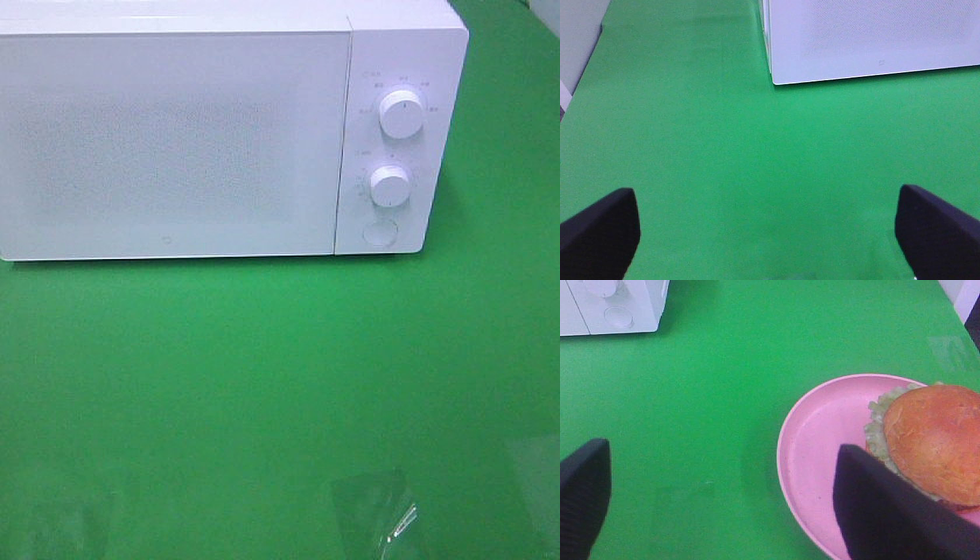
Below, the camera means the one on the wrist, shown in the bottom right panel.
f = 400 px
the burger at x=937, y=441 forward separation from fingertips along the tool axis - 0.152 metres
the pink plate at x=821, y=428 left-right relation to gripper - right
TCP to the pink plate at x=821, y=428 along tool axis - 0.264 metres
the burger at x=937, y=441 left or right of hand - right
